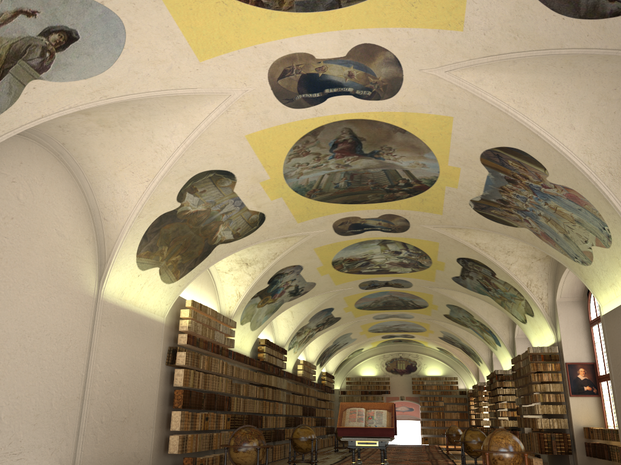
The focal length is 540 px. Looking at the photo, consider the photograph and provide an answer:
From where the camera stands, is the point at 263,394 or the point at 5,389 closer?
the point at 5,389

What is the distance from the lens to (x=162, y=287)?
1407cm

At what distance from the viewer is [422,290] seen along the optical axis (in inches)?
976

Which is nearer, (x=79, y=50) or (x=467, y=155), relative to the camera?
(x=79, y=50)

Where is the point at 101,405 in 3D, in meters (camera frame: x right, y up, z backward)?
(-4.49, -3.51, -11.56)

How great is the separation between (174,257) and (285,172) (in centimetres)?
366

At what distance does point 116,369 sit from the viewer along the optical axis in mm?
12214

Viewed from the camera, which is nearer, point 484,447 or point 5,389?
point 5,389

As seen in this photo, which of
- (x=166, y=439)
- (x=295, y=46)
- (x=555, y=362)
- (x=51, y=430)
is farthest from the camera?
(x=555, y=362)

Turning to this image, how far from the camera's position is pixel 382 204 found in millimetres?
15465

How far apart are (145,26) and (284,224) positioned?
861 cm

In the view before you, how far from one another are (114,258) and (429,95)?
7.43m

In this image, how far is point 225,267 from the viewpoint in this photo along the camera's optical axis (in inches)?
722

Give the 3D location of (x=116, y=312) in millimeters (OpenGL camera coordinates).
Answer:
(-4448, -1593, -12304)

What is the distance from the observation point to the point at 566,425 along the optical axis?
1589cm

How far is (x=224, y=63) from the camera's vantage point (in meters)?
9.11

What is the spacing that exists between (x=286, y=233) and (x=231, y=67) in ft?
25.8

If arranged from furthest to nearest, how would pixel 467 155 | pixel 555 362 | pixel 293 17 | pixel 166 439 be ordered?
pixel 555 362 → pixel 166 439 → pixel 467 155 → pixel 293 17

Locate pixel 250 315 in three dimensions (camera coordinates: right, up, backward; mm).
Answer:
(-2278, -2769, -20501)

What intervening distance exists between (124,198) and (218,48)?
4.32 metres

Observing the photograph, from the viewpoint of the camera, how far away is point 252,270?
18494 mm

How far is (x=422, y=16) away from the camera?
807 cm

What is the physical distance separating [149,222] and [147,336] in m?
3.28
